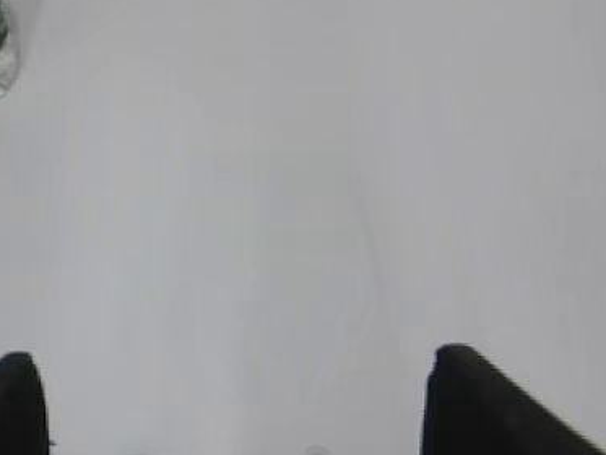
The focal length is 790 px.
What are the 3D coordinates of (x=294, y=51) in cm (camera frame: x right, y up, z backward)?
(-0.4, 8.9, -40.7)

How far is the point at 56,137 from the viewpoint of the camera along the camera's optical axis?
36.8 cm

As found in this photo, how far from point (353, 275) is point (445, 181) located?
0.067 m

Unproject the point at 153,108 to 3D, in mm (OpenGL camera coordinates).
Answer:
(-72, 58, -381)

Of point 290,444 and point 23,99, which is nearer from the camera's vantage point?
point 290,444

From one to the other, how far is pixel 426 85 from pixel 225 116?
0.328 ft

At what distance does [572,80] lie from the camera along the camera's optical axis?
1.316ft

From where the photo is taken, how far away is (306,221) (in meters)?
0.345

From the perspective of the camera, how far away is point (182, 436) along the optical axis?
11.30 inches

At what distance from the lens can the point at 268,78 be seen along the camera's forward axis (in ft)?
1.295

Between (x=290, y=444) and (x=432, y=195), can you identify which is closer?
(x=290, y=444)

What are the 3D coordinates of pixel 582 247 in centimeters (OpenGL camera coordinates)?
(11.6, -0.9, -34.4)

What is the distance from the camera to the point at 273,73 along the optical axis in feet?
1.303

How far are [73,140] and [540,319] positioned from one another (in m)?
0.219

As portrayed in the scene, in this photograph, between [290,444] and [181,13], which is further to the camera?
[181,13]

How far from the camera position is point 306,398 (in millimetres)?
298

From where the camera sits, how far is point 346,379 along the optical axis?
303mm

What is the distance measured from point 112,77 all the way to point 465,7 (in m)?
0.187

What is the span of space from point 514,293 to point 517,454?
0.249 m

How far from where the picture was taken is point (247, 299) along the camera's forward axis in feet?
1.055

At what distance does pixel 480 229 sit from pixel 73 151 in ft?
0.608
